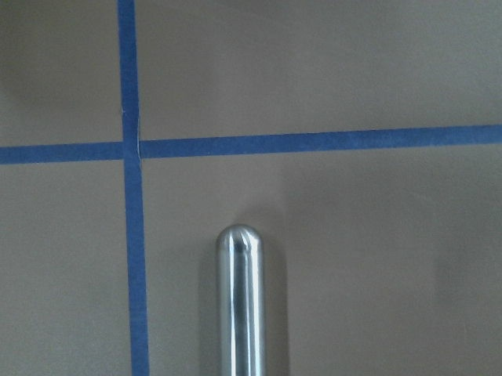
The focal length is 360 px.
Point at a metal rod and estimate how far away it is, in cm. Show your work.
Location: (239, 251)
Edge pixels: (220, 301), (264, 299)
Apparent span = √((264 − 220)² + (301 − 299)²) = 44 px
True span ≈ 2.2 cm
Depth = focal length × true span ÷ apparent span = 360 × 2.2 ÷ 44 = 18.0 cm
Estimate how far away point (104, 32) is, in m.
0.20
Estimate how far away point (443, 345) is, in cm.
18.8
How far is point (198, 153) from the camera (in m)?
0.20
